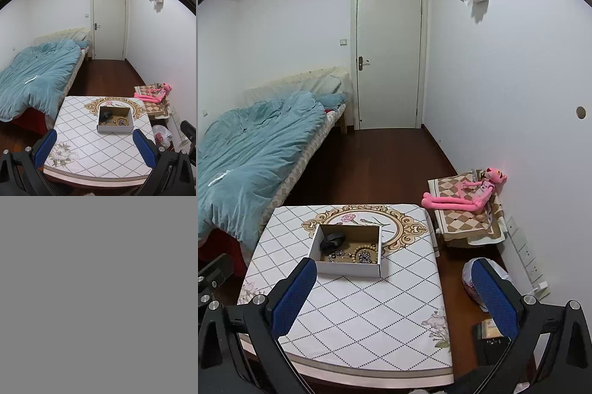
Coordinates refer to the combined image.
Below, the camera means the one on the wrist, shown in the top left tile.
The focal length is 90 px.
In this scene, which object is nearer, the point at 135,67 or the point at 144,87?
the point at 144,87

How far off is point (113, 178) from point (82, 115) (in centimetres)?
38.2

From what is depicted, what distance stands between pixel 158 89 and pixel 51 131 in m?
1.219

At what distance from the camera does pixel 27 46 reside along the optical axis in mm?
1839

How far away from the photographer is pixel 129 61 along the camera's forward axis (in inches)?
85.26

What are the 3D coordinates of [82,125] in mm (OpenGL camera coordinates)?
(-83, -150, -481)

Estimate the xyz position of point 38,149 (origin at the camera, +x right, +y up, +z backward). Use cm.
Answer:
(-5.6, -4.7, -6.3)

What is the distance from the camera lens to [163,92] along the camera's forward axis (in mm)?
849

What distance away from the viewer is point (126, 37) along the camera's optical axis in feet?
6.490

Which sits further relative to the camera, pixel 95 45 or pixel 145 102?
pixel 95 45

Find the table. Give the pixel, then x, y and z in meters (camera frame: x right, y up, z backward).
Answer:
(93, 151), at (-0.018, -0.245, -0.379)

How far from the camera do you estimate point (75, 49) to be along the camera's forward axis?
1.256 m

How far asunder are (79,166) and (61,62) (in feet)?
2.875

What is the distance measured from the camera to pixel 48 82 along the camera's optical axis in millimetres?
529

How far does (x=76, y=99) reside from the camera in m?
0.630

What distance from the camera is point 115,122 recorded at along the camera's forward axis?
1.621 ft

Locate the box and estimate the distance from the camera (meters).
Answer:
(115, 129), 0.428 meters

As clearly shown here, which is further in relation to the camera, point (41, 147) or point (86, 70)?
point (86, 70)

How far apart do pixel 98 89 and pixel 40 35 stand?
2.266m
